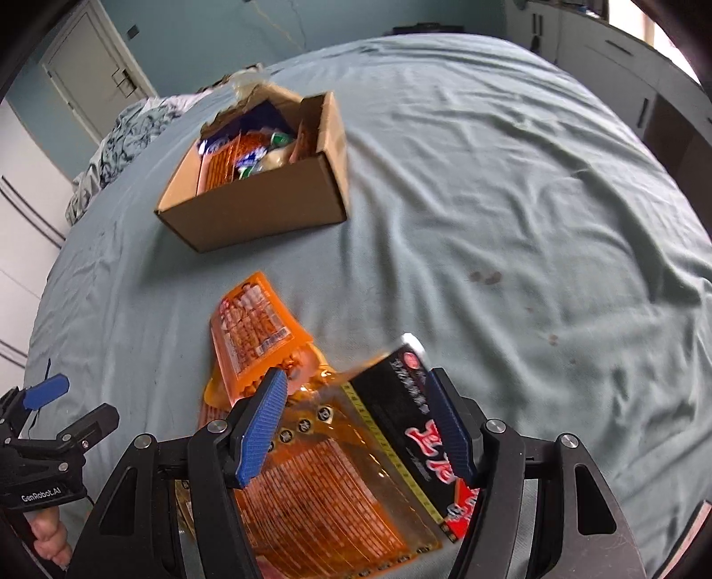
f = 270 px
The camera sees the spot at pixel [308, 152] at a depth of 22 cm.
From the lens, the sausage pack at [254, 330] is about 18 cm away.
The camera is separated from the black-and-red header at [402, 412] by 15 cm.
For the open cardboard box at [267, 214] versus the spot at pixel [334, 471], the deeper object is the open cardboard box at [267, 214].
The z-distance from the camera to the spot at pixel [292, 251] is 23 cm.
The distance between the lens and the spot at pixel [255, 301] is 20 cm.
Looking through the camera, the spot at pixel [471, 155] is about 24 cm away.
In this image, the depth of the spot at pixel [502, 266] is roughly 19 cm.
